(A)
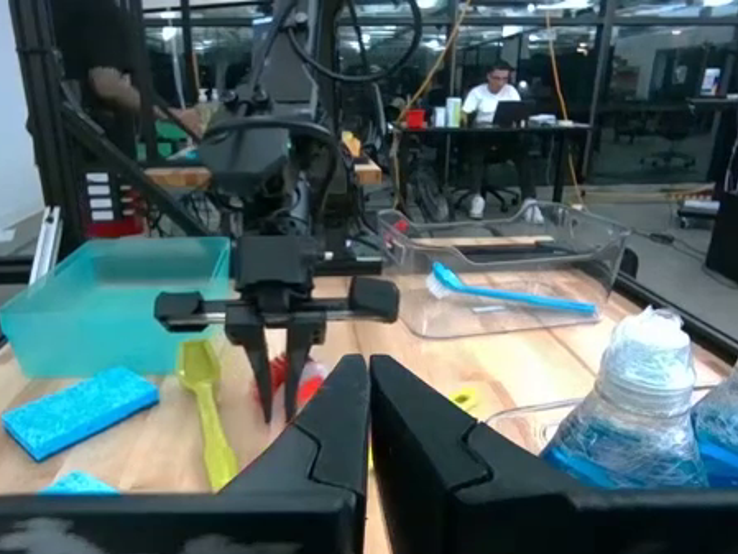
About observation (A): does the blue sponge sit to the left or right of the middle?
left
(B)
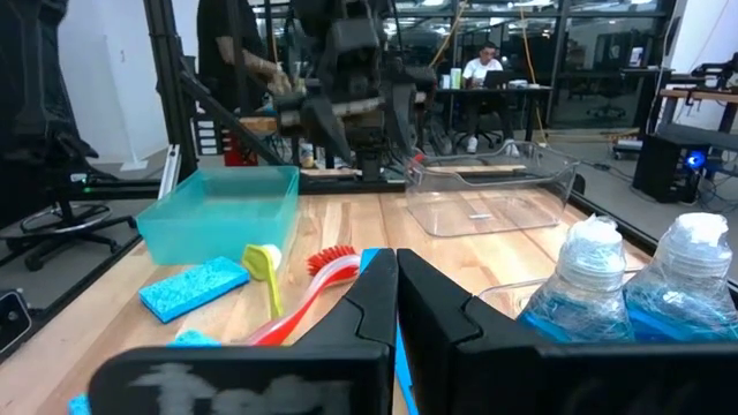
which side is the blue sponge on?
left
